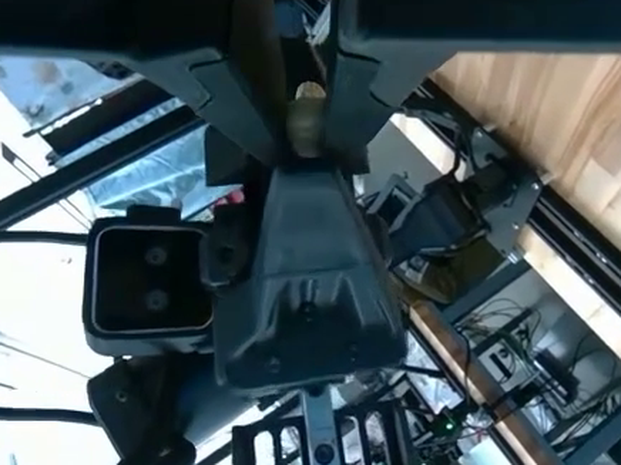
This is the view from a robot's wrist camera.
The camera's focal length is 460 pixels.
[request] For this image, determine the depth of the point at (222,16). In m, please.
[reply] 0.066
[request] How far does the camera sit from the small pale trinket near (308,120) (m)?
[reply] 0.098
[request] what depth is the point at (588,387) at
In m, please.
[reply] 2.247
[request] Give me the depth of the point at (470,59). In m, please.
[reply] 0.575
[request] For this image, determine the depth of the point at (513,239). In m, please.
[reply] 0.683
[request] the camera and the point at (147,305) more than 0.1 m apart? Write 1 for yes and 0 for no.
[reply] 1
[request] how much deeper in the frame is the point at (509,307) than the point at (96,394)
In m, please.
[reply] 2.500
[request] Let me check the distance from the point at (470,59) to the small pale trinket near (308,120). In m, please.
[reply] 0.558
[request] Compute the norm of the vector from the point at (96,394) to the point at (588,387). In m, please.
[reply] 2.628
